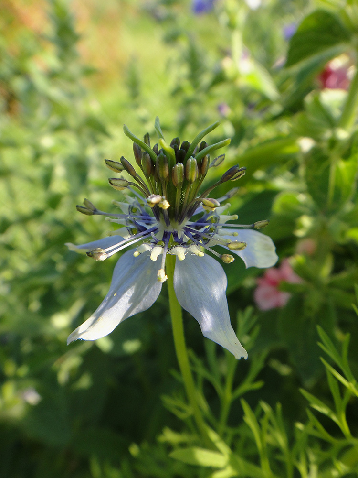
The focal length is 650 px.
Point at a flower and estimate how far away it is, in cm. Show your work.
Pixel: (175, 234)
Endpoints: (179, 141), (202, 332)
Apparent size = √((202 − 179)² + (332 − 141)²) = 192 px
Actual size ≈ 3.3 cm
Depth = focal length × actual size / apparent size = 650 × 3.3 / 192 = 11.2 cm
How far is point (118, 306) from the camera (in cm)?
10.8
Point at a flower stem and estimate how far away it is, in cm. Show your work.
Pixel: (183, 349)
Endpoints: (167, 255), (207, 443)
Apparent size = √((207 − 167)² + (443 − 255)²) = 192 px
Actual size ≈ 3.3 cm
Depth = focal length × actual size / apparent size = 650 × 3.3 / 192 = 11.2 cm
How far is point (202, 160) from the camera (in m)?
0.11
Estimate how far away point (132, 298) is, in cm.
10.8
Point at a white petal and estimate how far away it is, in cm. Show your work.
Pixel: (206, 299)
Endpoints: (185, 256), (236, 357)
Apparent size = √((236 − 185)² + (357 − 256)²) = 113 px
Actual size ≈ 1.9 cm
Depth = focal length × actual size / apparent size = 650 × 1.9 / 113 = 10.9 cm
